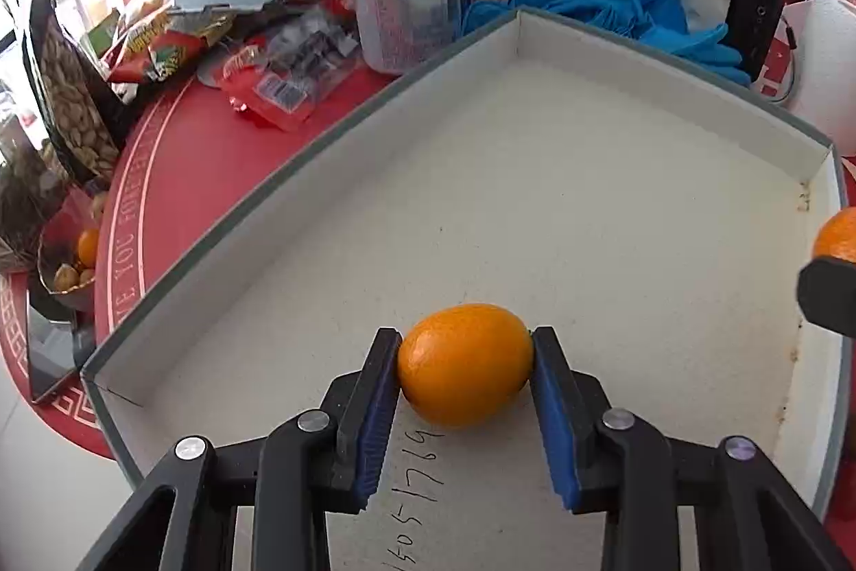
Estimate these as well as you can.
- the smooth yellow-orange fruit at [464, 359] span across: 1.4 in
- distant one of the smooth yellow-orange fruit at [464, 359], the white tray at [560, 173]: the white tray
